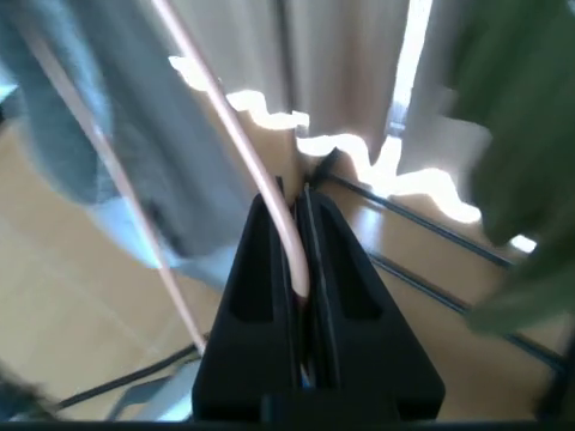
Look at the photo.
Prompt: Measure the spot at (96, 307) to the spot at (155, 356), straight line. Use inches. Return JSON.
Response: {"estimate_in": 10.2}

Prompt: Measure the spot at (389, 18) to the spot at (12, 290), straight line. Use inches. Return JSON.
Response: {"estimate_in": 52.9}

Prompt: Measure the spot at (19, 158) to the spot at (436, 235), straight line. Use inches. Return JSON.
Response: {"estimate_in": 60.6}

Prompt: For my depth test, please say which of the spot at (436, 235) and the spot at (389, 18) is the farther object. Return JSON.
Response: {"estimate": "spot at (436, 235)"}

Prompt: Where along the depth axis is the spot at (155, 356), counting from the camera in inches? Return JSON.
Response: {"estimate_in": 40.9}

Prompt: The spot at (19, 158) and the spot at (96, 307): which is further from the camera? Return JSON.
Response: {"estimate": "spot at (19, 158)"}

